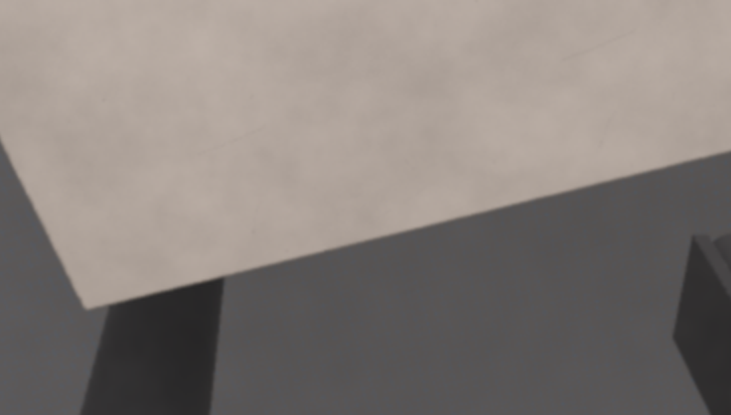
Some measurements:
Is point [558, 329] nearer to the point the photo was taken from than point [488, 137]? (yes/no) no
Identify the one closer to the camera: point [194, 343] or point [379, 244]. point [194, 343]
What depth does the camera see point [597, 307] at? roughly 162.7 centimeters
Point [526, 119] — depth? roughly 43.5 centimeters
Estimate depth: point [705, 65]. roughly 42.6 centimeters
